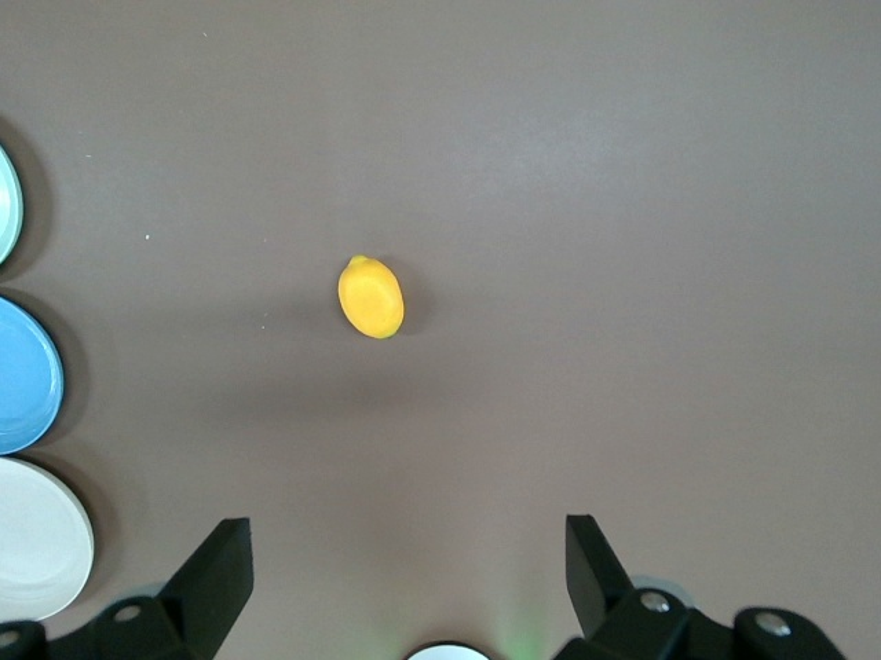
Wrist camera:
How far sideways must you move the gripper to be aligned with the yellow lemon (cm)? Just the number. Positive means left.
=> 5.8
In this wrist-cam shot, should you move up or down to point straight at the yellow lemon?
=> up
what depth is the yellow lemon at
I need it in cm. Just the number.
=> 54.4
